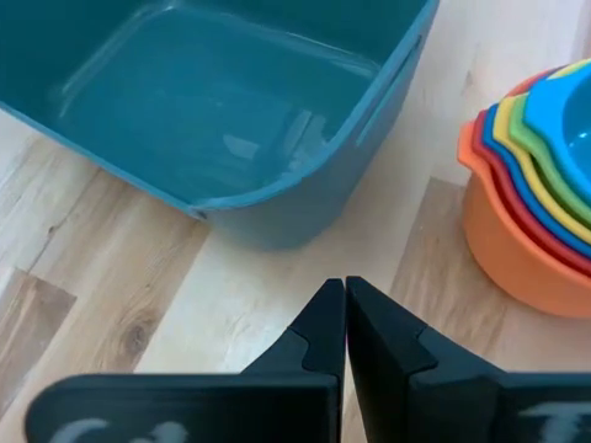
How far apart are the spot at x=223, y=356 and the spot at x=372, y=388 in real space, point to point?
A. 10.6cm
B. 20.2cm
A. 10.6cm
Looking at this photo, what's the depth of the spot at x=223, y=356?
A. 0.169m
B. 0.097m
A. 0.169m
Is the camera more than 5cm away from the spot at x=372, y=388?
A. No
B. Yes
B. Yes
